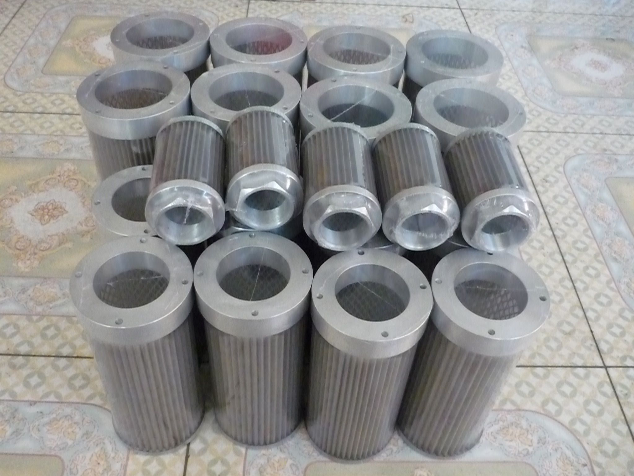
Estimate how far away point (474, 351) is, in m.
0.566
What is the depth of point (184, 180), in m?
0.530
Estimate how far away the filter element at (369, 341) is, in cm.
61.0
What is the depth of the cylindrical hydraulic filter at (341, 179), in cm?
57.5
